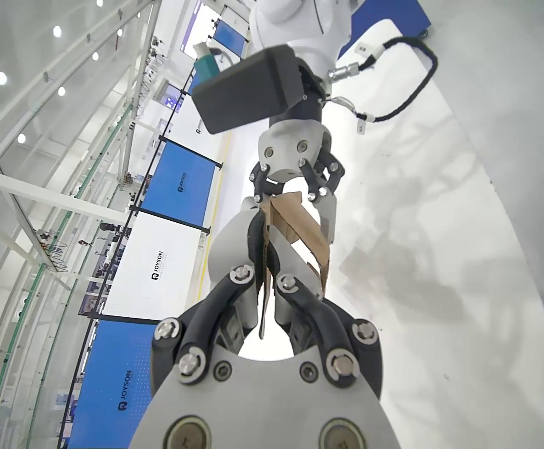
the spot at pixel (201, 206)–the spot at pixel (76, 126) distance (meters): 3.8
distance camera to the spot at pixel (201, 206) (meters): 3.5
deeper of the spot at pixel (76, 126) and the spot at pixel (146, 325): spot at pixel (76, 126)
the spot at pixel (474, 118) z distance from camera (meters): 0.8
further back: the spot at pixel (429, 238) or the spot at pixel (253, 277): spot at pixel (429, 238)
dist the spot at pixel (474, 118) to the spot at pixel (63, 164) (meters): 6.6
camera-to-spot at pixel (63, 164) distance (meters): 4.3
